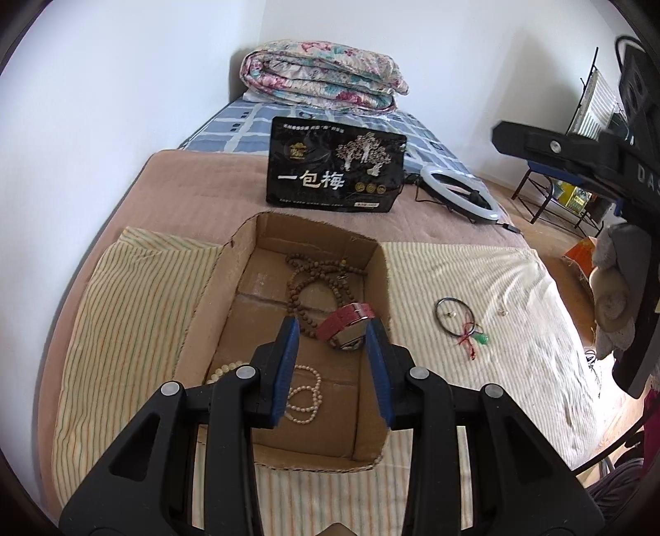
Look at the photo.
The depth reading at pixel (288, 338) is 3.9in.
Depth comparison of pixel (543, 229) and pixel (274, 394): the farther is pixel (543, 229).
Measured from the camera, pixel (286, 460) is 5.9in away.
